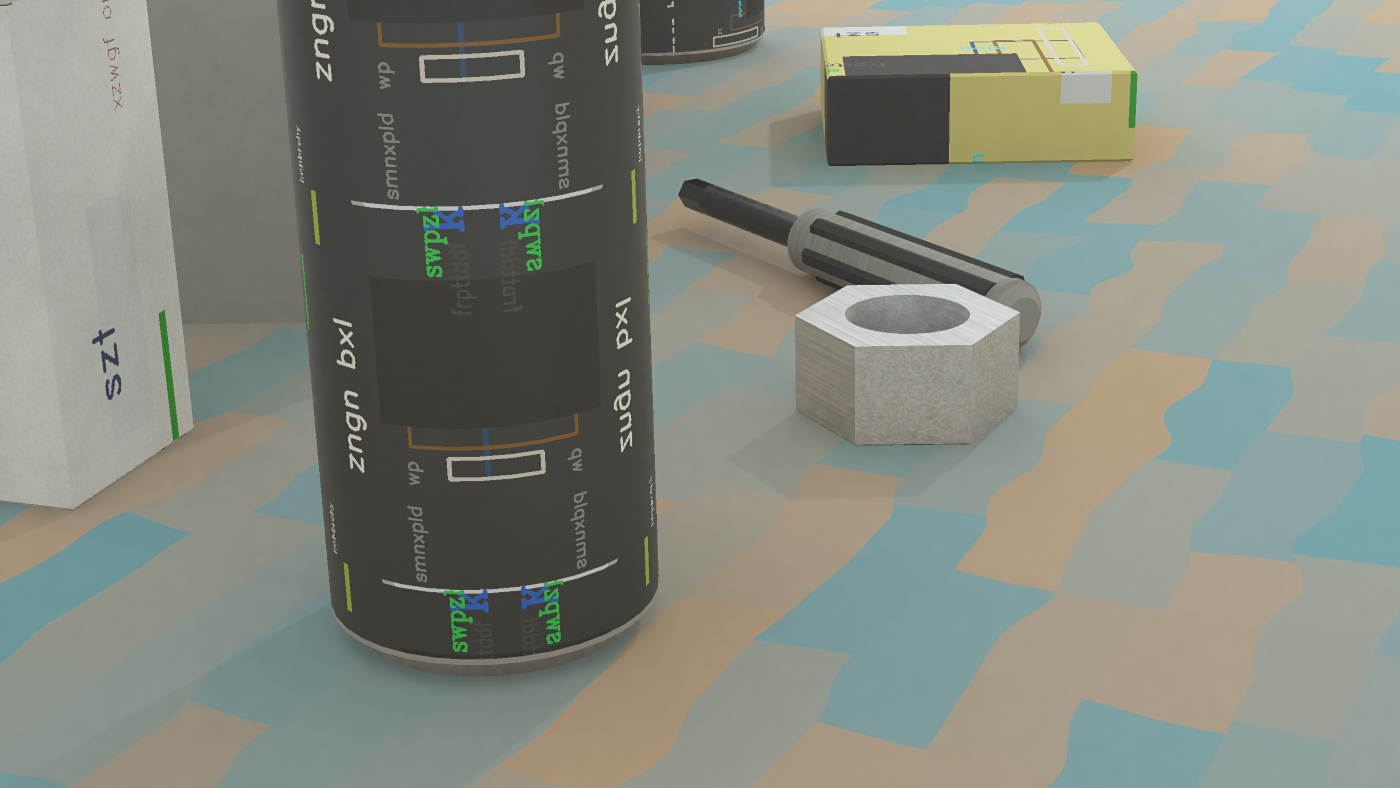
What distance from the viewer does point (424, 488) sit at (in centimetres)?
32.4

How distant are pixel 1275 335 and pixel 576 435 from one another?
0.21 metres

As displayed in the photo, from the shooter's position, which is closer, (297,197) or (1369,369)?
(297,197)

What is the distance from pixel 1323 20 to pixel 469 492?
1.881 feet

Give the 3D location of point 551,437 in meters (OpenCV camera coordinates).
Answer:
(-0.022, 0.006, 0.324)

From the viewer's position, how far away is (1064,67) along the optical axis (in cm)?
62.0

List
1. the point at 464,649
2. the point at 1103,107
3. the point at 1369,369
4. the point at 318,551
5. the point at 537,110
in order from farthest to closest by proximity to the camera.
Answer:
the point at 1103,107 → the point at 1369,369 → the point at 318,551 → the point at 464,649 → the point at 537,110

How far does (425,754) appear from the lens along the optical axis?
0.32 m

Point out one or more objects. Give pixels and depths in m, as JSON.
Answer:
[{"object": "box", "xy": [975, 95], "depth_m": 0.617}]

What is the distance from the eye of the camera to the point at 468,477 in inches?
12.70

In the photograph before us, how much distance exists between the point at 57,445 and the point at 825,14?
49.9 centimetres

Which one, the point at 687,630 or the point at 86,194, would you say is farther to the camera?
the point at 86,194

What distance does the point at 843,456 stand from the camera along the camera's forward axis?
0.42m

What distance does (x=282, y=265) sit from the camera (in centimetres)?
49.9

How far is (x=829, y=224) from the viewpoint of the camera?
512 mm

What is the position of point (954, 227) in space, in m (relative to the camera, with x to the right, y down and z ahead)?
(0.065, -0.043, 0.565)

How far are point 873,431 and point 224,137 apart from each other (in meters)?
0.17

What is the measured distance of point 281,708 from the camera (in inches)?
13.00
